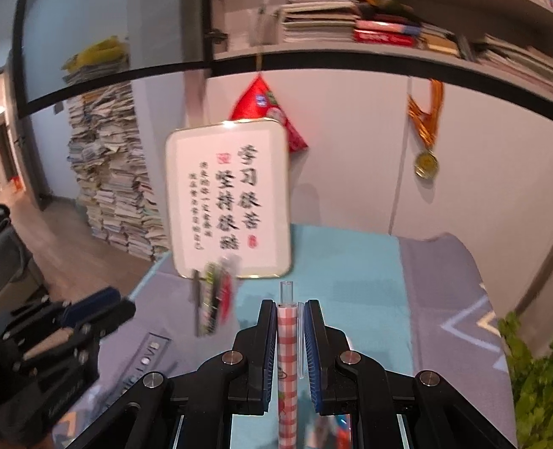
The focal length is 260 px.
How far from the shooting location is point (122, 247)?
1.352 metres

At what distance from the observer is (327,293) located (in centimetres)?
36.6

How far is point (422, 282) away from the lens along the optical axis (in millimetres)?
364

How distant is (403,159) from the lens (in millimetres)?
544

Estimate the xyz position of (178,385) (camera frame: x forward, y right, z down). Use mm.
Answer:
(68, -32, 51)

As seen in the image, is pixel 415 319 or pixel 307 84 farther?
pixel 307 84

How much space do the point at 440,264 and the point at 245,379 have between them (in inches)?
17.45

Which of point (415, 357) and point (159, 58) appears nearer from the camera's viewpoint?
point (415, 357)

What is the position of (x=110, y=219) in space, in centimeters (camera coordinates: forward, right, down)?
(127.1, -95.3, -4.5)

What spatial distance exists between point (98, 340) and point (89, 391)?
212 mm

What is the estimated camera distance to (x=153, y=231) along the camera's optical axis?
3.636 feet

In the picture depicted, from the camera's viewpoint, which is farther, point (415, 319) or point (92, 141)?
point (92, 141)

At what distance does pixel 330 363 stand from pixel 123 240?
153.0 cm

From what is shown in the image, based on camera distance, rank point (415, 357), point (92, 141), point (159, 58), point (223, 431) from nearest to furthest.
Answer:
point (223, 431), point (415, 357), point (159, 58), point (92, 141)

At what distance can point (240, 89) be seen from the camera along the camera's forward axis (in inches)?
23.74

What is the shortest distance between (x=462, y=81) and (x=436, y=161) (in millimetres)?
209

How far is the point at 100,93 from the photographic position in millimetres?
888

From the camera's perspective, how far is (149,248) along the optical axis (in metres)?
1.213

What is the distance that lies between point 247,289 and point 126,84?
35.48 inches

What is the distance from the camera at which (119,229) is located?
4.161 ft

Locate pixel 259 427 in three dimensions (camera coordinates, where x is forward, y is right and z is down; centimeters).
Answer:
(20.8, -2.1, 20.8)

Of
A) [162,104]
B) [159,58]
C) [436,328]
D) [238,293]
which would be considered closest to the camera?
[436,328]

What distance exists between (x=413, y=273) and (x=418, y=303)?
67 millimetres
